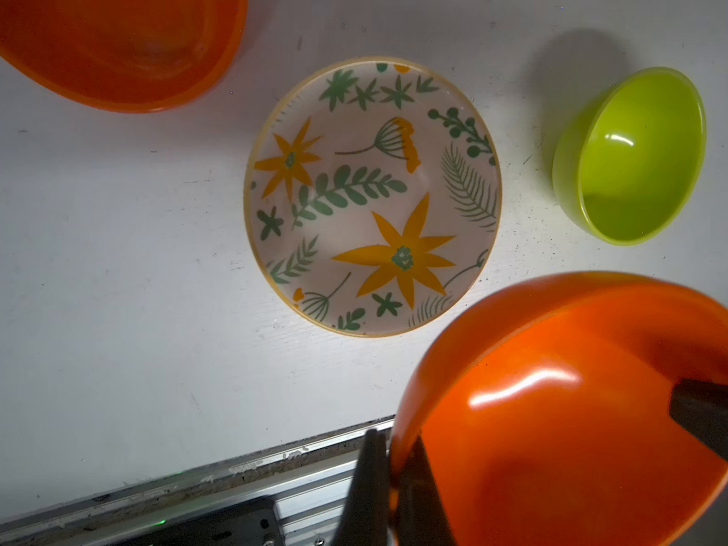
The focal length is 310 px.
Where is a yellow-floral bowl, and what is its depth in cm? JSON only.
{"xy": [373, 200], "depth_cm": 18.7}
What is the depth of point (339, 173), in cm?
17.8
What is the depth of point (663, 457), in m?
0.110
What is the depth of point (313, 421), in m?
0.273
